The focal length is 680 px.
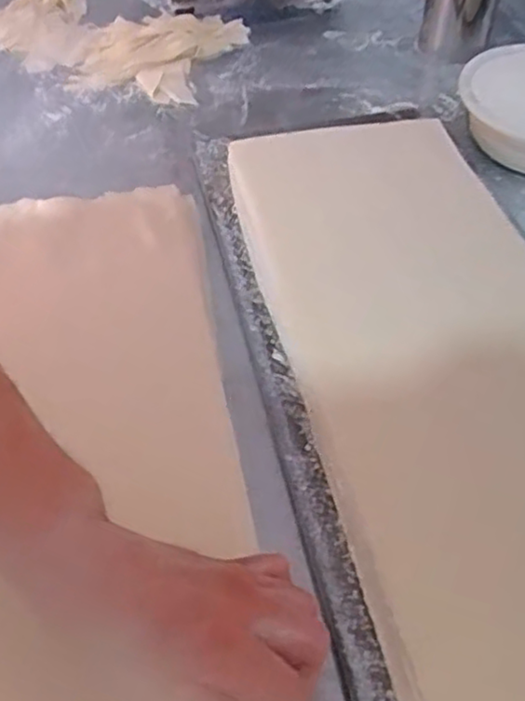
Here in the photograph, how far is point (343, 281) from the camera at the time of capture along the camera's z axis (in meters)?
0.585

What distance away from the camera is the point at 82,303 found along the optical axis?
56.8 centimetres

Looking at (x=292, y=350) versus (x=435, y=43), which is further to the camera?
(x=435, y=43)

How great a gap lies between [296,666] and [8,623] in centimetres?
18.1

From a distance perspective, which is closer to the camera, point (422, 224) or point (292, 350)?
point (292, 350)

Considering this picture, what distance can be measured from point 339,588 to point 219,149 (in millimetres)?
460

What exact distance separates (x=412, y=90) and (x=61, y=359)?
54.6cm

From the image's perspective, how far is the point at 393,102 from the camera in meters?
0.792

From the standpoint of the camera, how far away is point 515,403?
478 millimetres

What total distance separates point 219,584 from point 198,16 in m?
0.793

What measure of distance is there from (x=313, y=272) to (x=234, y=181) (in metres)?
0.146

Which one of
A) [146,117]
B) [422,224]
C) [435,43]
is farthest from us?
[435,43]

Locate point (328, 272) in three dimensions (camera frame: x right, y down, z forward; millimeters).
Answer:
(57, -68, 590)

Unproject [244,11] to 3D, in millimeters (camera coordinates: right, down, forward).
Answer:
(-25, -481, 960)

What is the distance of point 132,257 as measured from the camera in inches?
23.72

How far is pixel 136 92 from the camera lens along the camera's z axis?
81.0 centimetres

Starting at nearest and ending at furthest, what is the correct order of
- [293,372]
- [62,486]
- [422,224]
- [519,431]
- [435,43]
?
[62,486] → [519,431] → [293,372] → [422,224] → [435,43]

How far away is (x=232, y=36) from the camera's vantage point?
2.960ft

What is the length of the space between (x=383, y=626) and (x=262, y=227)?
14.41 inches

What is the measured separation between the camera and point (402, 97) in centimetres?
80.6

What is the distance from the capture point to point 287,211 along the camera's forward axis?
2.101 ft

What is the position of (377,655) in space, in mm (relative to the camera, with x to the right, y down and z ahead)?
(64, 170, 383)

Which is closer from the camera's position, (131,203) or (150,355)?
(150,355)
